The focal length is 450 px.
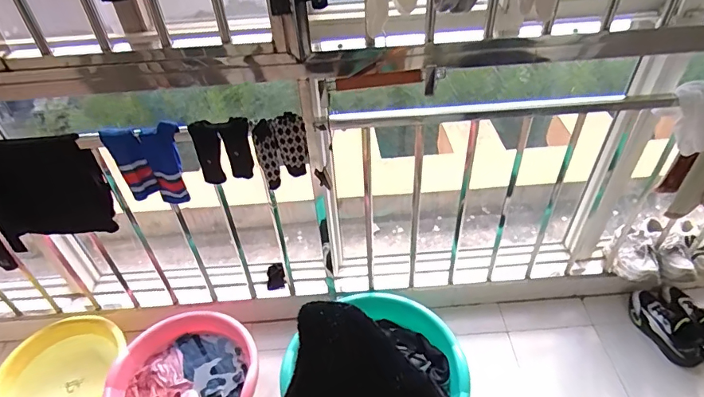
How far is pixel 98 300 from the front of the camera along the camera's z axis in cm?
156.4

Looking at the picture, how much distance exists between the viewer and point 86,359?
59.22 inches

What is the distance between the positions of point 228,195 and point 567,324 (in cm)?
140.6

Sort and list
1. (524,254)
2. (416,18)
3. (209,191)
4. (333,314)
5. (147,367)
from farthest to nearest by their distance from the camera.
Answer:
1. (209,191)
2. (524,254)
3. (147,367)
4. (416,18)
5. (333,314)

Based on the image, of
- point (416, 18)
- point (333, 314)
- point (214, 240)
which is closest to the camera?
point (333, 314)

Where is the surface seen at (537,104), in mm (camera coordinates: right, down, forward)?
(443, -224, 1079)

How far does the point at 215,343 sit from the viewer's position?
58.87 inches

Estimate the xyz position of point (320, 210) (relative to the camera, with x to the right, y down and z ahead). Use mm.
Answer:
(-128, 47, 1840)

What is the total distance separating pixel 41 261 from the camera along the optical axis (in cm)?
183.0

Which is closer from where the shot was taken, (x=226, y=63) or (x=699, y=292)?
(x=226, y=63)

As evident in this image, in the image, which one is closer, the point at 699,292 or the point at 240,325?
the point at 240,325

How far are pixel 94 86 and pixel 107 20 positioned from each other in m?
0.155

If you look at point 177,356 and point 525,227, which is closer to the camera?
point 177,356

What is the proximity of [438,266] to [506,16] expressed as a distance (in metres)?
0.885

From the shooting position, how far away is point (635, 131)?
1.218m

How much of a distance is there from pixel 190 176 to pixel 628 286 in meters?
1.887

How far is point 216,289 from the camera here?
1582 mm

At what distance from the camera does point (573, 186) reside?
1.947 m

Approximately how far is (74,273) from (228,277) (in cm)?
53.4

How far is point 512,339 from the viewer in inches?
60.65

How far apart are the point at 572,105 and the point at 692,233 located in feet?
2.627

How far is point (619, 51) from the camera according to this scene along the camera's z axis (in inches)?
40.18

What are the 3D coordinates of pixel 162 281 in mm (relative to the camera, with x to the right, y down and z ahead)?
(-687, 302, 1638)
